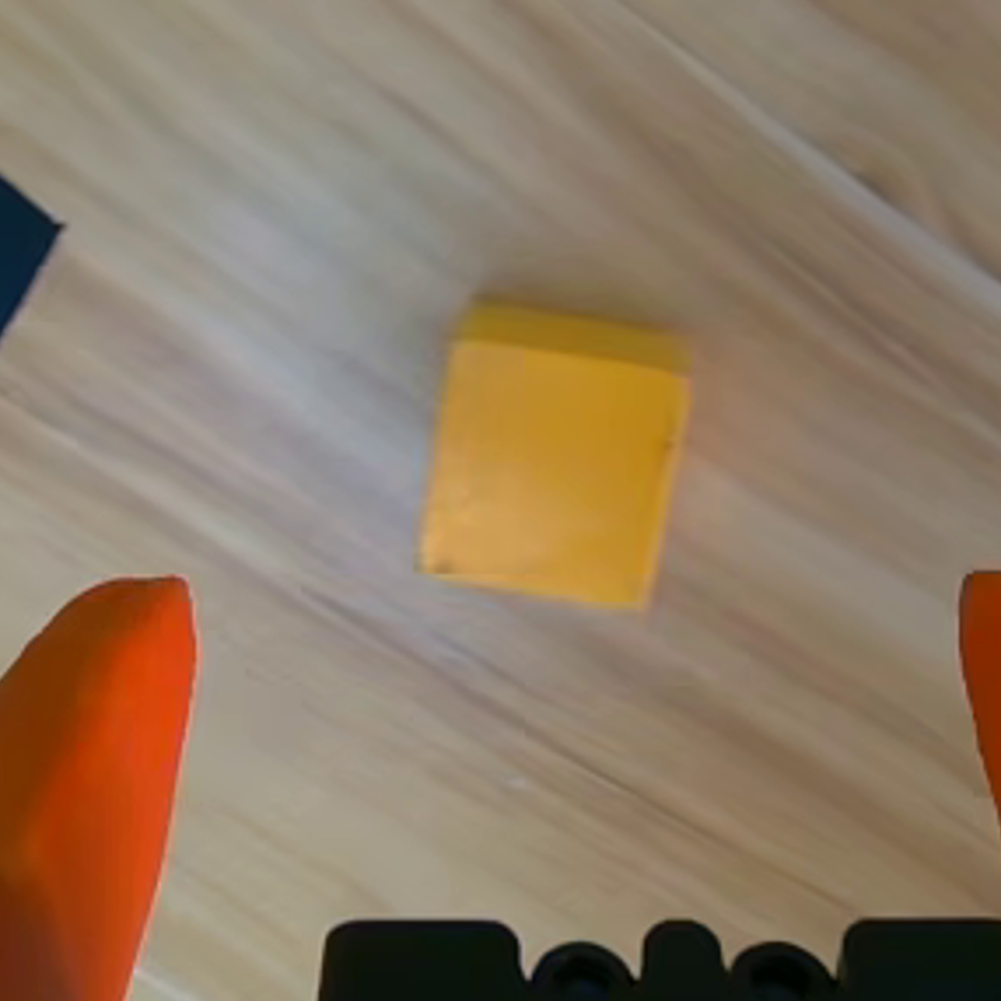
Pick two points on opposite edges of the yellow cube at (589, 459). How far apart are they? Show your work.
Actual size ≈ 3.8 cm
Edges: (436, 434), (674, 473)
Apparent size = √((674 − 436)² + (473 − 434)²) = 241 px
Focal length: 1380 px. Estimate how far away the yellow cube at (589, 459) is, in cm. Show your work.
Distance = focal length × actual size / apparent size = 1380 × 3.8 / 241 = 21.8 cm
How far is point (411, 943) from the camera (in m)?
0.080
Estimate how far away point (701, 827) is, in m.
0.282
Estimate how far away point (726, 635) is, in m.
0.268
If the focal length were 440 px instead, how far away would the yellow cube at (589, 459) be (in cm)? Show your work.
Distance = focal length × actual size / apparent size = 440 × 3.8 / 241 = 6.9 cm
